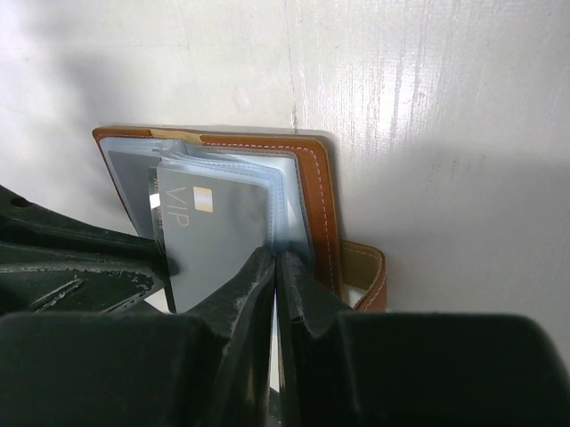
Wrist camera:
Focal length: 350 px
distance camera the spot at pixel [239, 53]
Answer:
about 0.121 m
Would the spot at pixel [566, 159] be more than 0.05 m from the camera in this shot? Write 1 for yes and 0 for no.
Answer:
1
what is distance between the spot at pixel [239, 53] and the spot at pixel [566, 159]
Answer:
about 0.100 m
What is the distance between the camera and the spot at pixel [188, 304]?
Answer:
about 0.187 m
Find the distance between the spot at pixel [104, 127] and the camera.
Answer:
about 0.200 m
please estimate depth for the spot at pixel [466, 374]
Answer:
about 0.030 m
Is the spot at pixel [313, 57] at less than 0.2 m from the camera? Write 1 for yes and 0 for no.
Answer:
1
